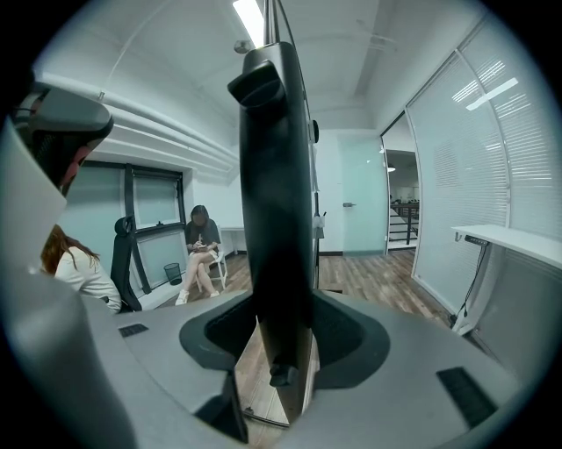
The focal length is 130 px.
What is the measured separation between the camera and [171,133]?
43.71 inches

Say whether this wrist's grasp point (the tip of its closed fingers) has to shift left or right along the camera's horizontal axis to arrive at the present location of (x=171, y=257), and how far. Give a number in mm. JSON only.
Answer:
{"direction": "left", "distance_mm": 1780}

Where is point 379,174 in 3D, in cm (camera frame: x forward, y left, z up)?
(204.4, -180.2, 94.8)

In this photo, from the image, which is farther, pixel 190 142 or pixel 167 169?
pixel 167 169

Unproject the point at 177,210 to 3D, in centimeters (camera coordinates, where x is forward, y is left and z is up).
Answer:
(193.3, 178.4, 24.7)

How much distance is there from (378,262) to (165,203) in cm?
368.5

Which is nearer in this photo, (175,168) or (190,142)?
(190,142)

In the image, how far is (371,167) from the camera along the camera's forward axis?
206.5 centimetres

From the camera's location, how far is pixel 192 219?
1.42 m

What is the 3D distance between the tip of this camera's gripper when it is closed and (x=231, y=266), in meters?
2.61

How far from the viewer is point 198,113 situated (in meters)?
1.72

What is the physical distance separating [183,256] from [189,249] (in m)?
0.72

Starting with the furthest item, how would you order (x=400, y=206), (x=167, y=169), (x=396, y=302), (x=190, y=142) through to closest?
(x=400, y=206) > (x=167, y=169) > (x=190, y=142) > (x=396, y=302)

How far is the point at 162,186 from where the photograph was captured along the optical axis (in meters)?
1.63

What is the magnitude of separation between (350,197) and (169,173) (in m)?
3.15

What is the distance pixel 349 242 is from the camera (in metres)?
2.40

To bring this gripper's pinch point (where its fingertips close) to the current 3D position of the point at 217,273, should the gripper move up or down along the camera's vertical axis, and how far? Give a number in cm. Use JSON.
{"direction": "down", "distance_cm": 77.1}

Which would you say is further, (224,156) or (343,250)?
(343,250)

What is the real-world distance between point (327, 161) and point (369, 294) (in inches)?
87.92

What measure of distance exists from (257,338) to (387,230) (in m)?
2.69

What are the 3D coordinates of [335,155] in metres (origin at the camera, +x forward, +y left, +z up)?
(2.221, -0.987, 1.303)

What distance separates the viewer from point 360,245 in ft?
7.69

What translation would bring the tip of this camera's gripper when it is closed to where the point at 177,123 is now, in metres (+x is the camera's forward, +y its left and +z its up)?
(0.922, 1.150, 1.190)

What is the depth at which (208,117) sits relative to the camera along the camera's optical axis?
76.94 inches

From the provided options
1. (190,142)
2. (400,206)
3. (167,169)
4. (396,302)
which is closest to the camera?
(396,302)

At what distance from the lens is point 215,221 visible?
246.2 centimetres

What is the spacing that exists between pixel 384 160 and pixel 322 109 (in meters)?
1.61
